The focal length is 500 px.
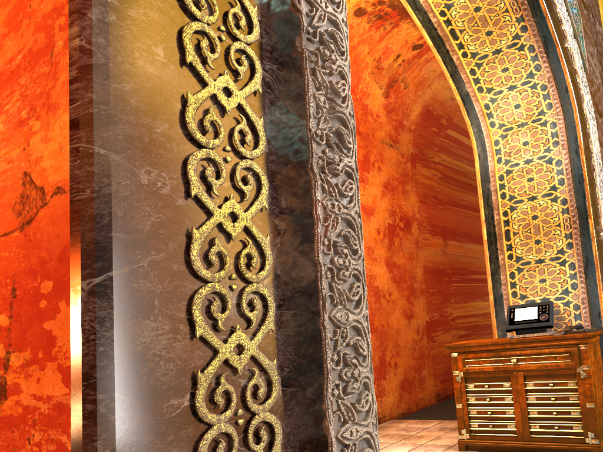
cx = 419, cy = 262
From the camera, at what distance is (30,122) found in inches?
46.6

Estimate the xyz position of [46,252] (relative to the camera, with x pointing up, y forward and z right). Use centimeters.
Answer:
(2, 110, -82)

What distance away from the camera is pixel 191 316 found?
3.89 feet

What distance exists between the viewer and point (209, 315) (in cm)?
123

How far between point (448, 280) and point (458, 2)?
5046mm

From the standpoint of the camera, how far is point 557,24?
4.69 metres

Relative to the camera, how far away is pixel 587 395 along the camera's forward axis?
4286 mm

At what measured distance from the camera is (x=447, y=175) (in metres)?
9.30

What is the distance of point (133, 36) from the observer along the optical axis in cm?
116

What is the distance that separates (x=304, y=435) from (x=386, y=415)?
562cm

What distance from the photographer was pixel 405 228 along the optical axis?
7.87 meters

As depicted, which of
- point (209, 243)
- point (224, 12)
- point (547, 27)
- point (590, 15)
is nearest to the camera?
point (209, 243)

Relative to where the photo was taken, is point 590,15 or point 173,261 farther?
point 590,15

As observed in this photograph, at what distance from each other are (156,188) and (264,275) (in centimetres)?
35

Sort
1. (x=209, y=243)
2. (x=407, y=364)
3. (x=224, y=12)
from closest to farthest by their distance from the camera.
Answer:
(x=209, y=243), (x=224, y=12), (x=407, y=364)

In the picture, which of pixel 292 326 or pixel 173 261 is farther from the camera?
pixel 292 326

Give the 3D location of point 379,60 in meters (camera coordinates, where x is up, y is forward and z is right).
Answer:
(2.85, 7.09, -0.66)

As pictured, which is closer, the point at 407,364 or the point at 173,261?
the point at 173,261

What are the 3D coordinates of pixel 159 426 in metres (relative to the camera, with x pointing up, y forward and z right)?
(-0.36, 1.09, -0.56)

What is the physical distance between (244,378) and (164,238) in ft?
1.32

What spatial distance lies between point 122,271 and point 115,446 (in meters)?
0.36

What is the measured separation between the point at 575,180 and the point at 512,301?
133cm

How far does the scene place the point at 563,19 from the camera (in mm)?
4460
